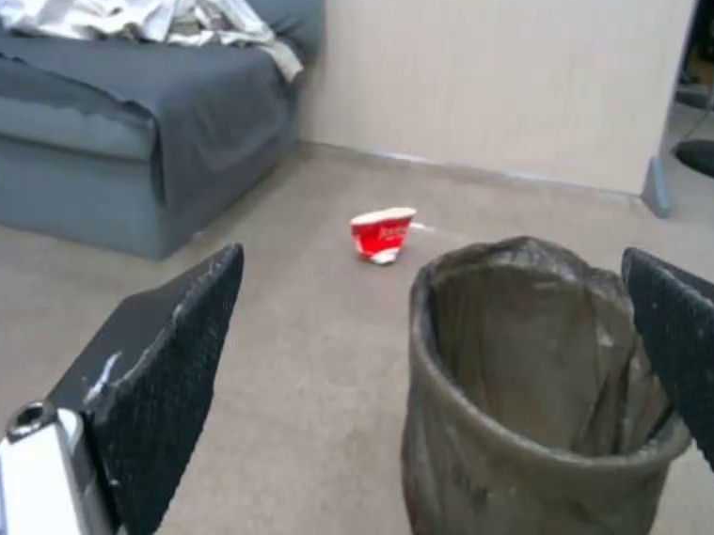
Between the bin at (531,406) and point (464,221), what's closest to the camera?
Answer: the bin at (531,406)
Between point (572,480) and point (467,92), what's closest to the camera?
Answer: point (572,480)
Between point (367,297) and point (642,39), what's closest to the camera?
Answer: point (367,297)
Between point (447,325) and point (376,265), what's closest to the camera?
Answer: point (447,325)
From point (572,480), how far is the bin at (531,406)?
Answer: 23.1cm
